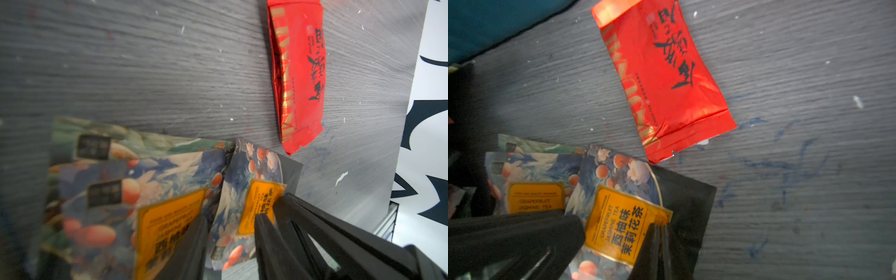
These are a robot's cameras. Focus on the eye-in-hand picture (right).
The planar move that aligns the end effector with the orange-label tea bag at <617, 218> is 3 centimeters left and 1 centimeter up.
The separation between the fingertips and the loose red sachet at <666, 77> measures 8 centimeters.
